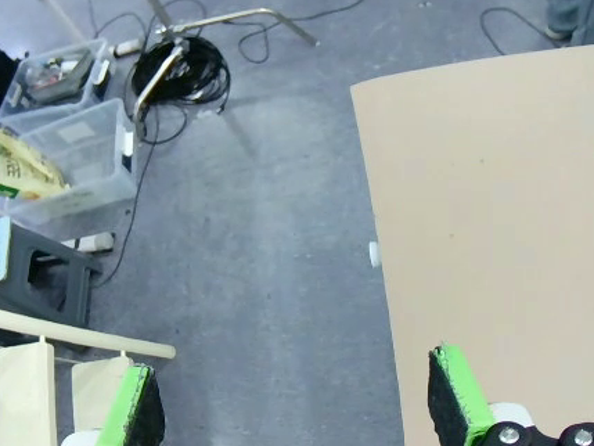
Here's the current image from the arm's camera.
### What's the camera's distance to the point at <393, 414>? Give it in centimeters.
Approximately 125.5cm.

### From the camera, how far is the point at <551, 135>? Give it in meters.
Approximately 0.522m.

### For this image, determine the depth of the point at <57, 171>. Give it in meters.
Approximately 1.824m.

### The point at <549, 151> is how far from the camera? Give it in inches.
Approximately 20.3in.

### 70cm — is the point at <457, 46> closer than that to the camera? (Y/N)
N.

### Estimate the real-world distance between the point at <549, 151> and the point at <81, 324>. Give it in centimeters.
Approximately 147.3cm.

